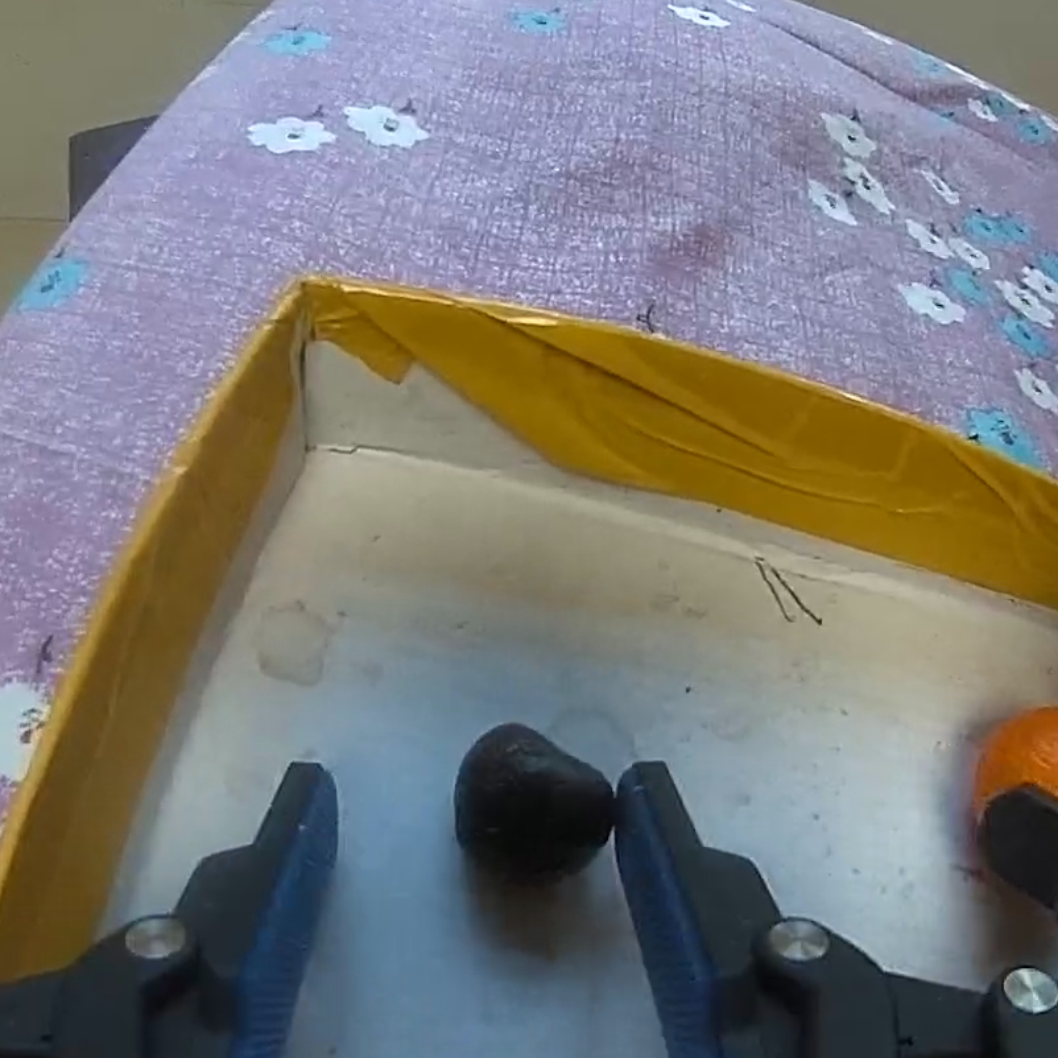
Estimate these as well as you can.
Prompt: Does the avocado seen at (x=533, y=802) measure less than 6.3 centimeters from side to side? (Y/N)
Response: Y

Prompt: How far are the avocado seen at (x=533, y=802) and the yellow-rimmed tray seen at (x=166, y=511) from each other?
Response: 6.8 centimeters

